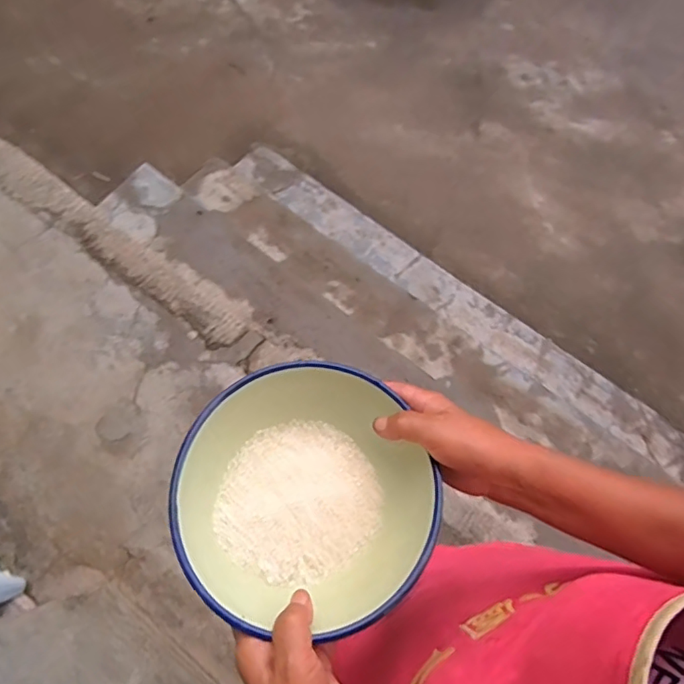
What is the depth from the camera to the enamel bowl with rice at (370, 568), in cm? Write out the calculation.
Opposite edges: (315, 361), (317, 643)
Actual span across the view ≈ 22.2 cm
Span in pixels = sqrt((317 - 315)^2 + (643 - 361)^2) = 282 px
Focal length ≈ 520 px
Distance = focal length * actual span / span in pixels = 520 * 22.2 / 282 = 40.9 cm
